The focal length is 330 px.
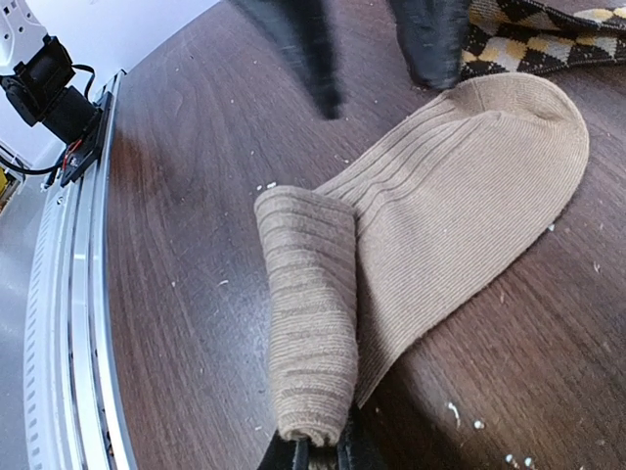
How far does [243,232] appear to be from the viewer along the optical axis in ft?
0.498

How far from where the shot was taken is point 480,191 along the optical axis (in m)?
0.109

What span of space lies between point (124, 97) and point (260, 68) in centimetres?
26.9

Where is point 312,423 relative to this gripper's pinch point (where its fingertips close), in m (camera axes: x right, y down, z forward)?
(-0.003, -0.012, -0.026)

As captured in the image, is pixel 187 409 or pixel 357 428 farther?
pixel 187 409

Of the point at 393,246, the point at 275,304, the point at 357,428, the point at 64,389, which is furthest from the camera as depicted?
the point at 64,389

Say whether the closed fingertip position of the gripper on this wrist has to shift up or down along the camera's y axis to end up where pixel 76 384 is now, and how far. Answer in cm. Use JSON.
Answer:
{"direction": "down", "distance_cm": 3.8}

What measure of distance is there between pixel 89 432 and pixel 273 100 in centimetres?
22.8

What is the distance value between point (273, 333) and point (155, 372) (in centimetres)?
8.7

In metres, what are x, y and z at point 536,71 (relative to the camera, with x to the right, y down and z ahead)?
(0.107, -0.079, 0.125)

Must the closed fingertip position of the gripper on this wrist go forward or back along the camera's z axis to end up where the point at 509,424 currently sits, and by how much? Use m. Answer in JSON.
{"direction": "back", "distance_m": 0.018}

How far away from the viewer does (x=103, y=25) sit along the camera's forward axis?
0.425 m

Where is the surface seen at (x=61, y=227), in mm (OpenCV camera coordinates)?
(-250, -5, 256)

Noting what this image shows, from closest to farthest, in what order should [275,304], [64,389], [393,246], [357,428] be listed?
[357,428] → [275,304] → [393,246] → [64,389]

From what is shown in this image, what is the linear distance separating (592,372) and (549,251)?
0.043 meters

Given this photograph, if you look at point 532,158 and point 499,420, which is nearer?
point 499,420

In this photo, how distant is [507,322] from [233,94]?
22.6cm

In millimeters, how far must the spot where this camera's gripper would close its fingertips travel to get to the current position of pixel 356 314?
32

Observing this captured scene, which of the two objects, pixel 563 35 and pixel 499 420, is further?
pixel 563 35

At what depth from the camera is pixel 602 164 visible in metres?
0.095

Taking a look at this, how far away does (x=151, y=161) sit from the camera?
0.232 m

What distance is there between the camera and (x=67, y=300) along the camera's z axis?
0.194 m

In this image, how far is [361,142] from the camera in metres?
0.149

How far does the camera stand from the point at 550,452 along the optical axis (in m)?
0.064

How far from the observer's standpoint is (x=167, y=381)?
12.8cm

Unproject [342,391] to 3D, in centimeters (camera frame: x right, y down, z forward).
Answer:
(0.6, 3.9, 7.5)

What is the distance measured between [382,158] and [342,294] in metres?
0.064
